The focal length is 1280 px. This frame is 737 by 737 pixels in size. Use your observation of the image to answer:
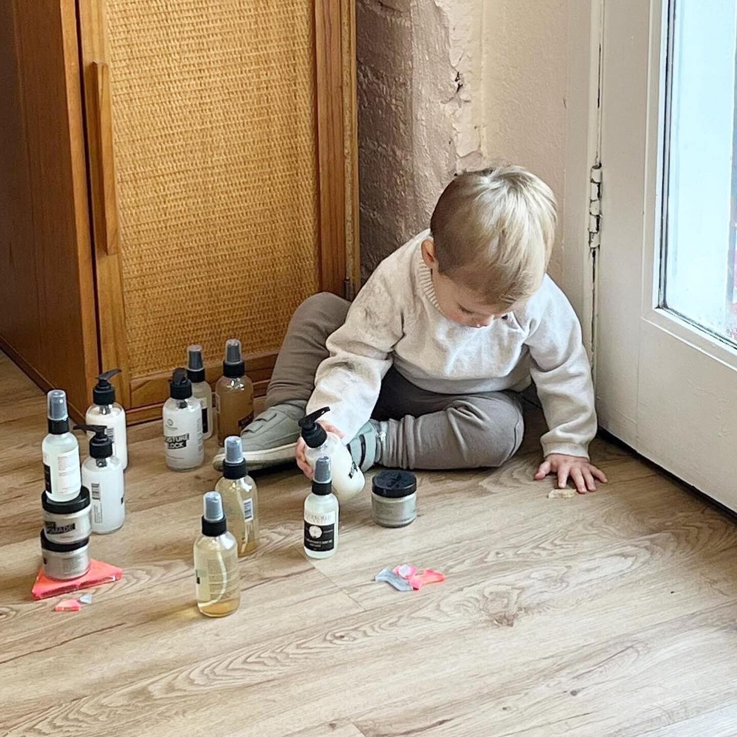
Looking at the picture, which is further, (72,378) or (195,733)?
(72,378)

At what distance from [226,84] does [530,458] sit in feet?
2.65

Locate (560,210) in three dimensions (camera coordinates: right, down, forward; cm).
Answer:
(32, -27, 216)

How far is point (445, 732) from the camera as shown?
1.47 metres

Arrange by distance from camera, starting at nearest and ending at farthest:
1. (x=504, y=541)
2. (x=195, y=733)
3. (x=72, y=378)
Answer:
(x=195, y=733) → (x=504, y=541) → (x=72, y=378)

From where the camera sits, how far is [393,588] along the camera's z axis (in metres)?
1.75

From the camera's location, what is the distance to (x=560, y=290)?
213cm

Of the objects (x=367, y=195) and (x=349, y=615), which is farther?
(x=367, y=195)

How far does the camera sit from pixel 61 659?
1.60m

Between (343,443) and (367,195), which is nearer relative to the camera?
(343,443)

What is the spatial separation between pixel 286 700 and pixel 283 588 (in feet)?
0.82

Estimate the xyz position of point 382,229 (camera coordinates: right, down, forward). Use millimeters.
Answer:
(28, -274, 2512)

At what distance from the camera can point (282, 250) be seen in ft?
7.54

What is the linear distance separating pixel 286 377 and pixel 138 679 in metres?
0.73

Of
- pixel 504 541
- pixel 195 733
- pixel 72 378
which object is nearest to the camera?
pixel 195 733

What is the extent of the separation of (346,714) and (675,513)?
27.1 inches

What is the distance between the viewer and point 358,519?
1.94m

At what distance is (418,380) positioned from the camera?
211 centimetres

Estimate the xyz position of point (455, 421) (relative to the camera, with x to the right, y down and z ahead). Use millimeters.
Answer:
(140, 85, 2047)

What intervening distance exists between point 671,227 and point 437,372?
430 millimetres

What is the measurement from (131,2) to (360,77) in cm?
59

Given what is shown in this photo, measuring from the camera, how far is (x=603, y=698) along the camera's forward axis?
1524 mm

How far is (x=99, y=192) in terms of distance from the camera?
6.82 ft
